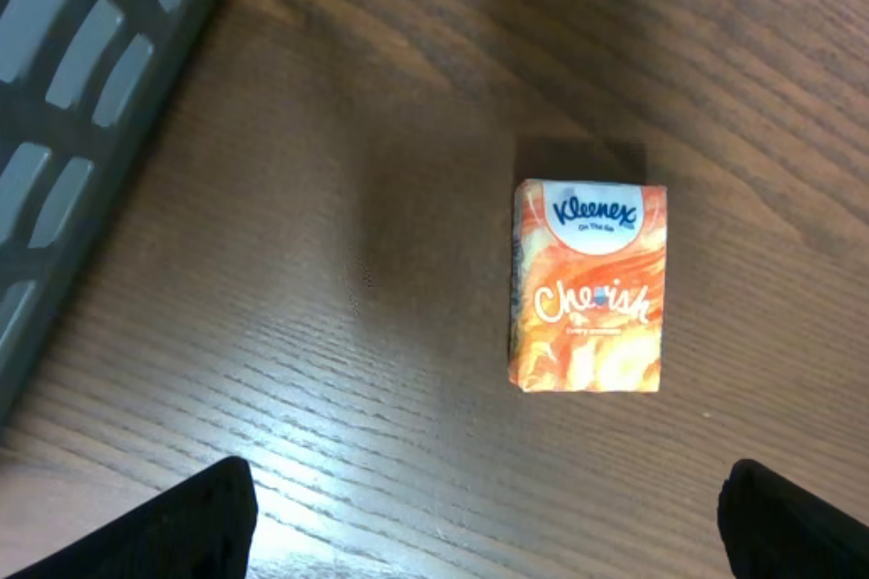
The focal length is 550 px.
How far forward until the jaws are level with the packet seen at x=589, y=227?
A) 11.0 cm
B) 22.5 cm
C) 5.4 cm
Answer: A) 11.0 cm
